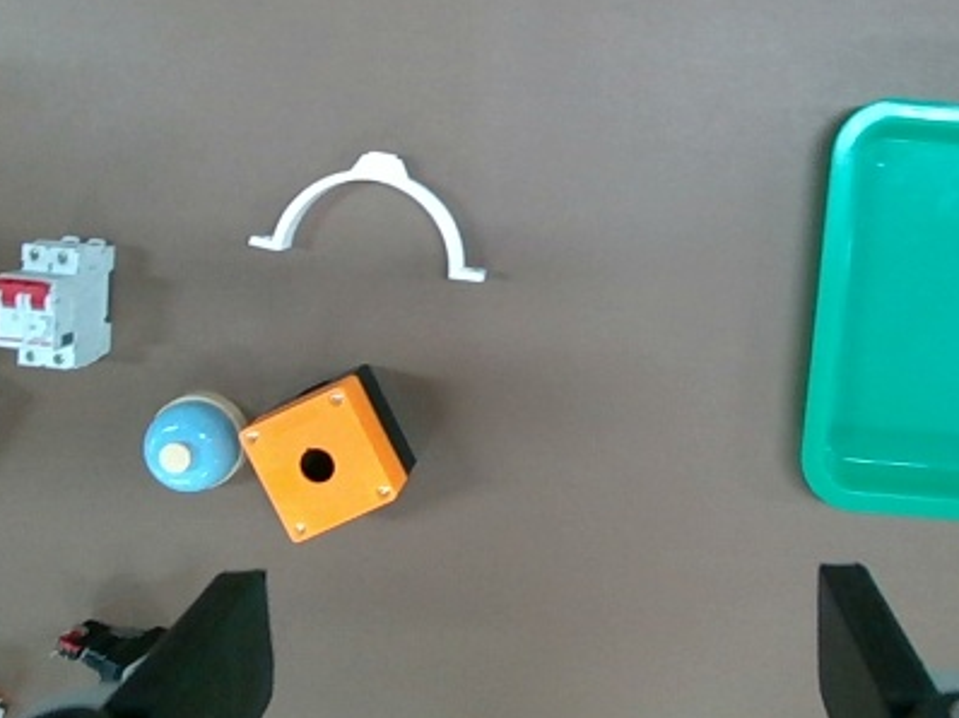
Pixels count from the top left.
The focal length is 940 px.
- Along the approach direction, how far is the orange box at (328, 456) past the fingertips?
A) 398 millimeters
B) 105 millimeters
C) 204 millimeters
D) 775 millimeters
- A) 398 millimeters
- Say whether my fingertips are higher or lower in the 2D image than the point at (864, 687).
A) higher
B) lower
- A) higher
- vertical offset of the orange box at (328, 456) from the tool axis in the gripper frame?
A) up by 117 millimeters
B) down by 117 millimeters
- B) down by 117 millimeters
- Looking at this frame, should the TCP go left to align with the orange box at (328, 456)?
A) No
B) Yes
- B) Yes
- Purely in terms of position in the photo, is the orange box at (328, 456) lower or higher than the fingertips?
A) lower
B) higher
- B) higher
